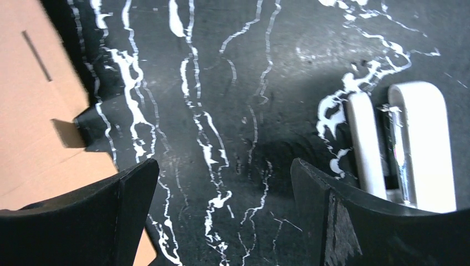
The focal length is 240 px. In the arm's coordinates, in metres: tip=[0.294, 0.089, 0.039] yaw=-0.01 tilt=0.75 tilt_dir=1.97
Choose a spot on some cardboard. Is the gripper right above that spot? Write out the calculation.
Cardboard: pixel (47, 167)
Where the gripper would land: (238, 152)
Error right in the picture ≈ -0.212 m
Error up in the picture ≈ -0.036 m
Picture right, in the arm's axes = (cos(yaw), sin(yaw)) = (cos(-0.01), sin(-0.01)) = (1.000, -0.010)
Picture up, in the arm's axes = (-sin(yaw), cos(yaw)) = (0.010, 1.000)
Move = error right × picture right + error up × picture up = -0.212 × (1.000, -0.010) + (-0.036) × (0.010, 1.000) = (-0.212, -0.034) m
New position = tip + move = (0.294, 0.089) + (-0.212, -0.034) = (0.082, 0.055) m
Distance to move = √((-0.212)² + (-0.034)²) = 0.215 m
Lined up (within 0.02 m)? 0.215 ≥ 0.02, so no
